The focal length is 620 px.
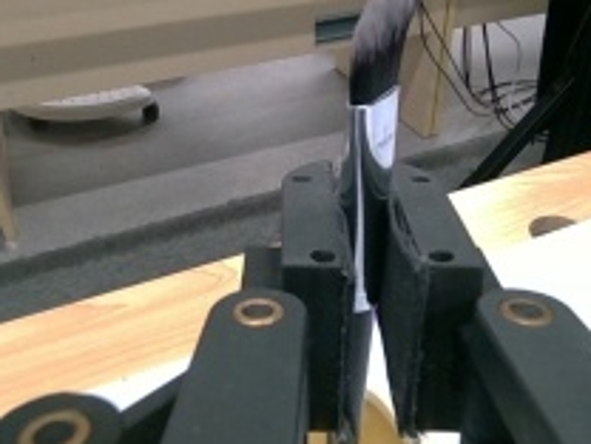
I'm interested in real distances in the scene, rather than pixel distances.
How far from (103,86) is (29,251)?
1.378 feet

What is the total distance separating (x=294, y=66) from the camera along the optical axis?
225.1 cm

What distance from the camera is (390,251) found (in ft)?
0.301

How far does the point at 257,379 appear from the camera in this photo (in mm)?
62

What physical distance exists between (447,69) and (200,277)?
149.5 centimetres

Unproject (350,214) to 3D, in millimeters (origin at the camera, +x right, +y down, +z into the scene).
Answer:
(9, -1, 96)

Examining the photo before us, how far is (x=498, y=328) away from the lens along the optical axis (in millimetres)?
70

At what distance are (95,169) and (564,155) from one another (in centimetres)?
125.9

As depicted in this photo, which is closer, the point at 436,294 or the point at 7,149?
the point at 436,294

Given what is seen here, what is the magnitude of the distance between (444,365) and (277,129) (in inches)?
72.16

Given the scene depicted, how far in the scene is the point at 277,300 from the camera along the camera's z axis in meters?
0.075

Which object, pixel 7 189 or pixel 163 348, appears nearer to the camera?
pixel 163 348

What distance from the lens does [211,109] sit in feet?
6.532

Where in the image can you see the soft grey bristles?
[387,15]

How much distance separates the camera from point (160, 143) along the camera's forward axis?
5.956ft

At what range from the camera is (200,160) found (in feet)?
5.706

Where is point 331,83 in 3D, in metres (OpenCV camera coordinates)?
(0.125, -0.488, 2.152)

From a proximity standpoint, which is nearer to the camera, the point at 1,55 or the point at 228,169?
the point at 1,55
